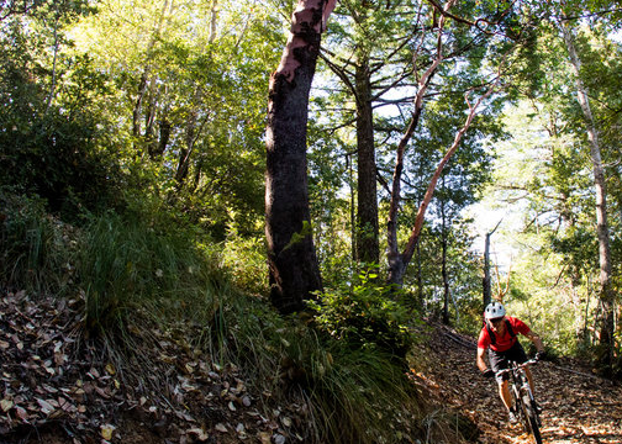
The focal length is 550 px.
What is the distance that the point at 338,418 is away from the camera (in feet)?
14.9

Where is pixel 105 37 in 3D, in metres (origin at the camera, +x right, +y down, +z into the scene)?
(-4.96, -4.45, 12.63)

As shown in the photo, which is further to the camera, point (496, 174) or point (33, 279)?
point (496, 174)

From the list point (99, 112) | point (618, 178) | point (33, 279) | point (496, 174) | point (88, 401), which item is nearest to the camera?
point (88, 401)

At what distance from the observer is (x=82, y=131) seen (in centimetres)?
696

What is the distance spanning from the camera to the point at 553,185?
19.2 m

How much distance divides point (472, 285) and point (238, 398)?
31.1m

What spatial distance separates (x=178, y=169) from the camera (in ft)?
41.8

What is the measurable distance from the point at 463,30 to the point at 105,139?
7.50 metres

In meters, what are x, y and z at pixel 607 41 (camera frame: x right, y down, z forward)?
(7.73, -4.77, 14.85)

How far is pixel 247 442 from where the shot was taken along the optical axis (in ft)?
13.4

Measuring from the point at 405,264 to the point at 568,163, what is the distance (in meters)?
12.4

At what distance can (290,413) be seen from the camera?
14.7ft

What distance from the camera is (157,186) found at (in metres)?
8.04

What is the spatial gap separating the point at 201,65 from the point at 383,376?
8402mm

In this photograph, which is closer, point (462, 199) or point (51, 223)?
point (51, 223)

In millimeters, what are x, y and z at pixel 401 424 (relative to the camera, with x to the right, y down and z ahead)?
(783, 1780, 5194)

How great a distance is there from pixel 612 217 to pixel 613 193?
2004mm

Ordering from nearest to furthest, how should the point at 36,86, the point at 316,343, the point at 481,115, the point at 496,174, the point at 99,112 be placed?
1. the point at 316,343
2. the point at 36,86
3. the point at 99,112
4. the point at 481,115
5. the point at 496,174

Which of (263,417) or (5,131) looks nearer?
(263,417)

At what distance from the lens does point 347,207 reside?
64.4 feet

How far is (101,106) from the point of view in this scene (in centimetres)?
924

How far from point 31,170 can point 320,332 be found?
3564mm
